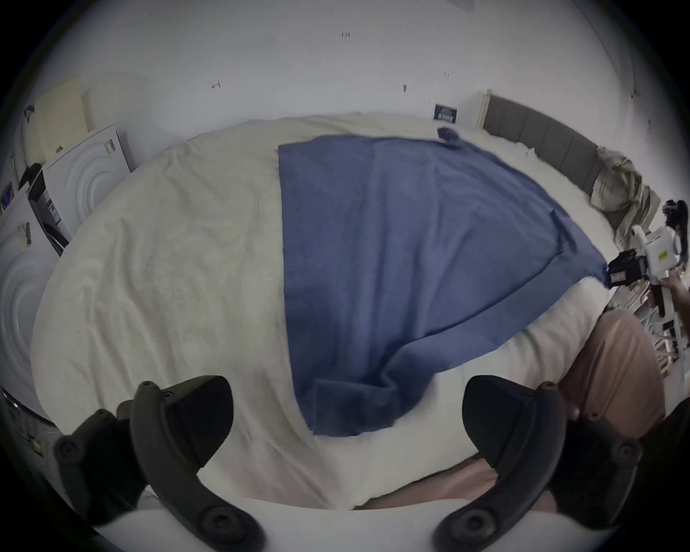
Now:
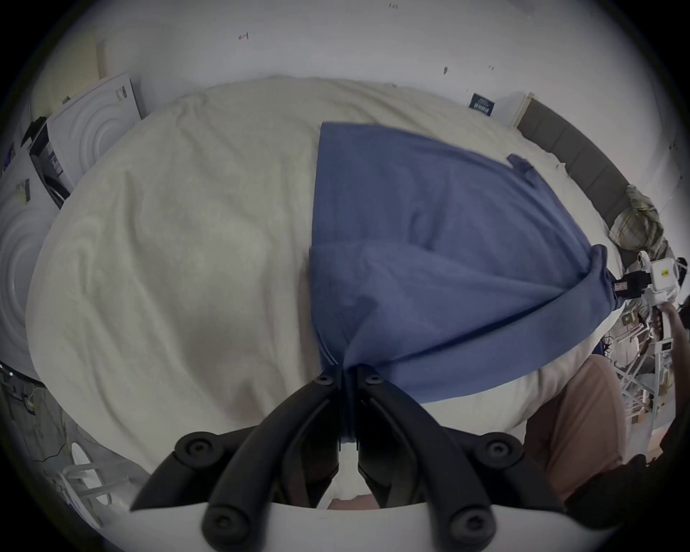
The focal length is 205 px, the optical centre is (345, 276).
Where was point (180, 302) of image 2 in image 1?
[170, 324]
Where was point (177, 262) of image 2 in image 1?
[167, 290]
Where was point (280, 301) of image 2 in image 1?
[257, 312]
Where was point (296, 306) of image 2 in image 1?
[272, 316]
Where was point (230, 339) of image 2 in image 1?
[214, 351]
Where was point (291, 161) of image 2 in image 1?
[264, 194]
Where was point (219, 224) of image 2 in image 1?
[202, 254]
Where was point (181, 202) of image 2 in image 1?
[169, 239]
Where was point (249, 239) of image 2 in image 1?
[229, 264]
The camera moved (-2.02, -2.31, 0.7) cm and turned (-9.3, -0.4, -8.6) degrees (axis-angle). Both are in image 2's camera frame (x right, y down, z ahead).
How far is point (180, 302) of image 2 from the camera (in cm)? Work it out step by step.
In image 1: (170, 324)
Lens distortion: too large to triangulate
Depth by eye ≈ 12.1 cm
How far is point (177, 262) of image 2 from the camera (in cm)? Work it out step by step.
In image 1: (167, 290)
Lens distortion: too large to triangulate
Depth by eye ≈ 13.5 cm
